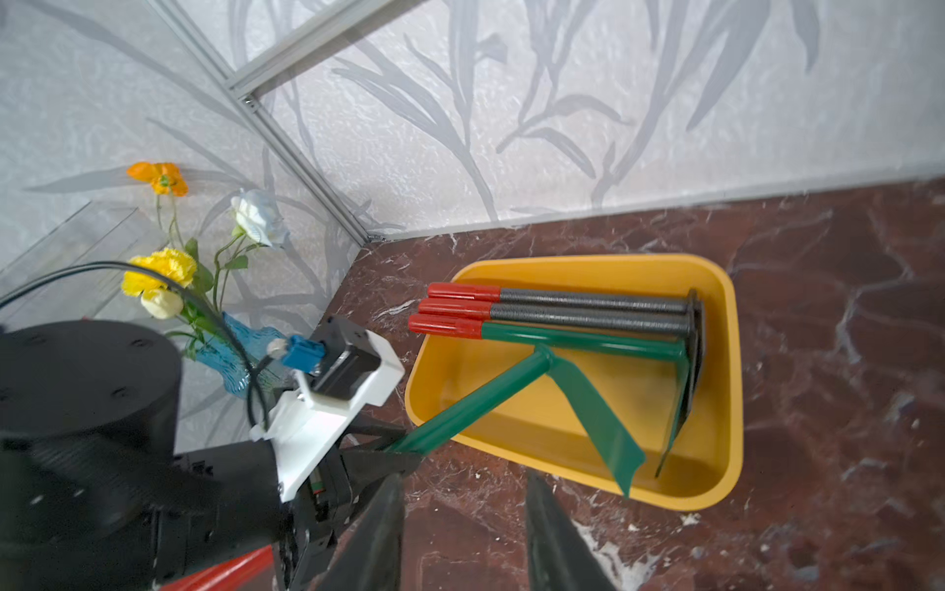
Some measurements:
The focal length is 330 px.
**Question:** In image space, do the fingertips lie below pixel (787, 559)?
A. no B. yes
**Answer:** A. no

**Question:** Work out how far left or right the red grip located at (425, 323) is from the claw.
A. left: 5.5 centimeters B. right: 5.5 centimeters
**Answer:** A. left: 5.5 centimeters

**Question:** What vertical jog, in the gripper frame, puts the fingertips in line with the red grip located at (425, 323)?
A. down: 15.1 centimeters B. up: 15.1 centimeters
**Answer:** A. down: 15.1 centimeters

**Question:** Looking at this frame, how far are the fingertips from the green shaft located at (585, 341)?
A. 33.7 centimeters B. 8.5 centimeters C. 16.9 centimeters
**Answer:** A. 33.7 centimeters

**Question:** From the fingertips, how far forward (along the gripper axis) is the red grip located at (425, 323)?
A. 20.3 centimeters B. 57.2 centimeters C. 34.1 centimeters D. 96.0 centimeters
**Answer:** C. 34.1 centimeters

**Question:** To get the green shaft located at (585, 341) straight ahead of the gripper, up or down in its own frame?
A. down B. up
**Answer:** A. down

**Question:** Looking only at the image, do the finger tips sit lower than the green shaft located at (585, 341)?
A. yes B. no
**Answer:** A. yes

